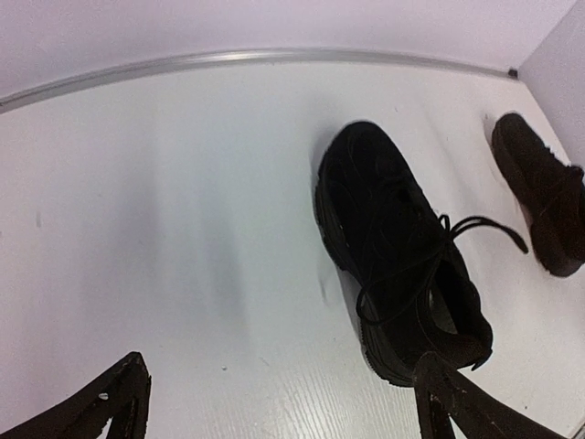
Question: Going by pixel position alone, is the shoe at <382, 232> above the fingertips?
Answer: Yes.

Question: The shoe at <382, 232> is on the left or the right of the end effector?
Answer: The shoe at <382, 232> lies to the gripper's right.

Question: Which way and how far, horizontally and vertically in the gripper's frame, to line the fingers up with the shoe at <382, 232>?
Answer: The gripper should go 8.5 cm right and 4.1 cm down.

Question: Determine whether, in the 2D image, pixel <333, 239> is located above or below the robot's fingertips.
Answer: Pixel <333, 239> appears above the robot's fingertips in the 2D image.

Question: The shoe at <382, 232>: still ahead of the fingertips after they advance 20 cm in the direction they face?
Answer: no

